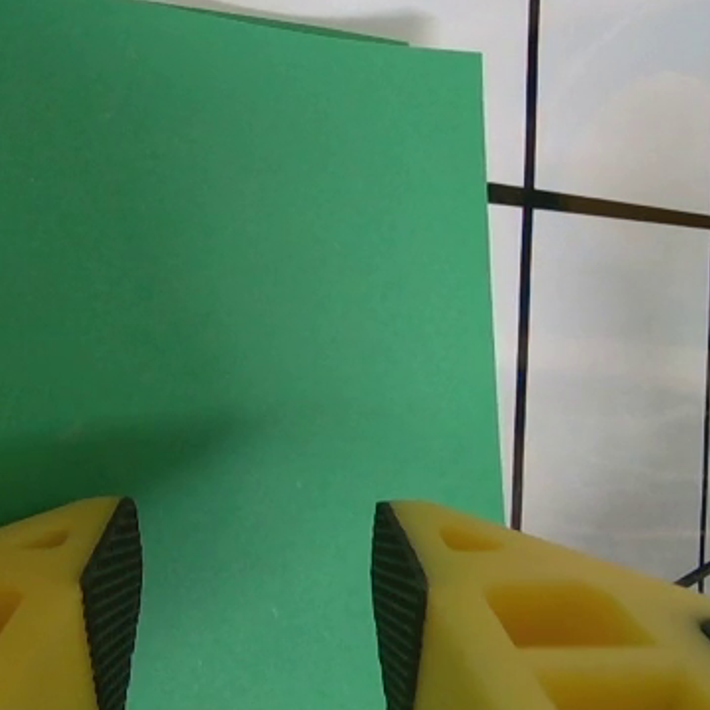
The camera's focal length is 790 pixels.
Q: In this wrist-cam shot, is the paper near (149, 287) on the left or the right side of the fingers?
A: I'm going with left.
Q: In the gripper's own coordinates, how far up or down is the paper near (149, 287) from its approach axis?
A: It's 25 millimetres up.
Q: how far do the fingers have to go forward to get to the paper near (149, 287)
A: About 16 millimetres.
